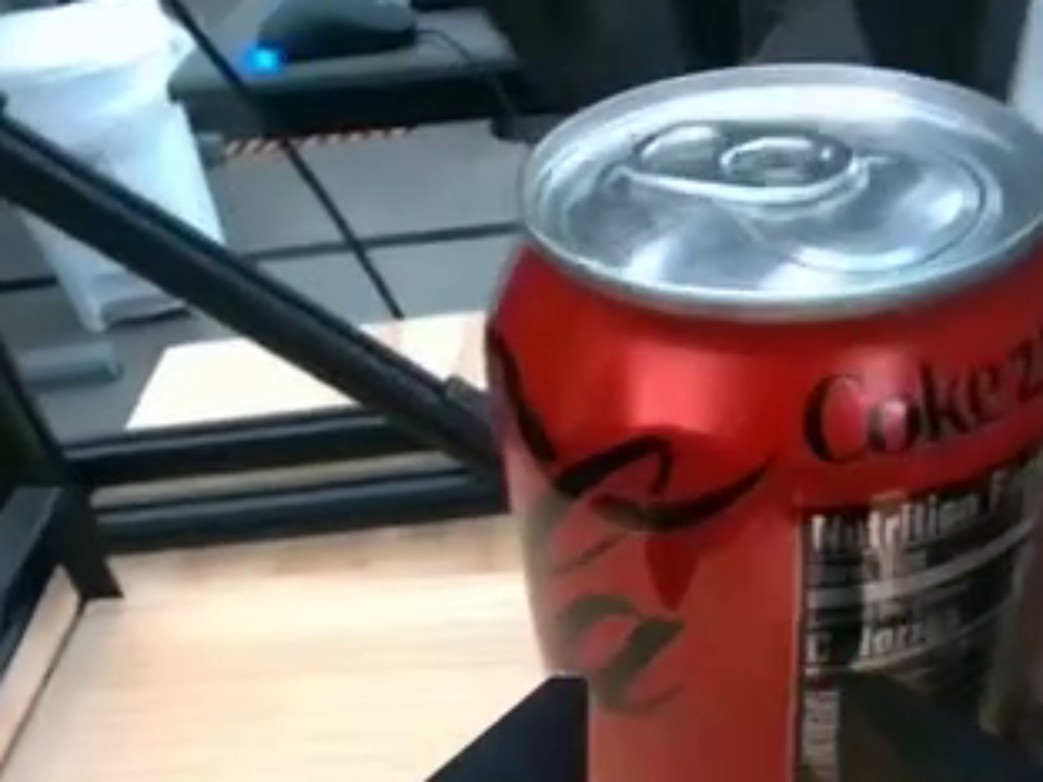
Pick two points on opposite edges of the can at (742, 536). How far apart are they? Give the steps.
Actual size ~ 5.6 cm
Endpoints: (527, 565), (1041, 496)
Size in pixels = sqrt((1041 - 527)**2 + (565 - 496)**2) = 519 px
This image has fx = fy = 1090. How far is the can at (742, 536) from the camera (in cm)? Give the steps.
Distance = focal length * actual size / size in pixels = 1090 * 5.6 / 519 = 11.8 cm
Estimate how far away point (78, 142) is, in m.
2.065
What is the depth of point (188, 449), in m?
0.523
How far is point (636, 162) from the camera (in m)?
0.122
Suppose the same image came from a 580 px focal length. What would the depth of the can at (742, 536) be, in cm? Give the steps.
Distance = focal length * actual size / size in pixels = 580 * 5.6 / 519 = 6.3 cm
